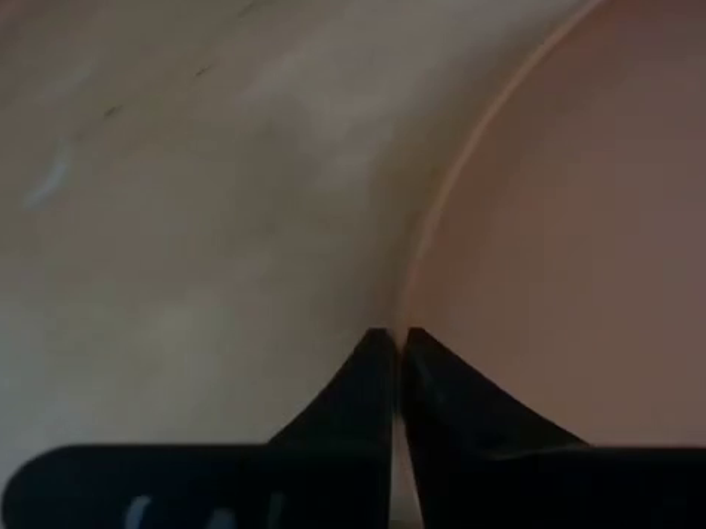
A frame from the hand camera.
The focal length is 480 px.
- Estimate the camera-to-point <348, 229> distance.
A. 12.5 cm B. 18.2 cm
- A
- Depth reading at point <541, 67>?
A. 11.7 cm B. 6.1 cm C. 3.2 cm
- A
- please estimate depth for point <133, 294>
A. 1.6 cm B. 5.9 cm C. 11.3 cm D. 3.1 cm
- C
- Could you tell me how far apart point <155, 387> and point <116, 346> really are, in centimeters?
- 1.4 cm.
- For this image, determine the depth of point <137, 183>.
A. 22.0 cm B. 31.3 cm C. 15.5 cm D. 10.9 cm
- D
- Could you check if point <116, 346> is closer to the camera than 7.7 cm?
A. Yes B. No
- B
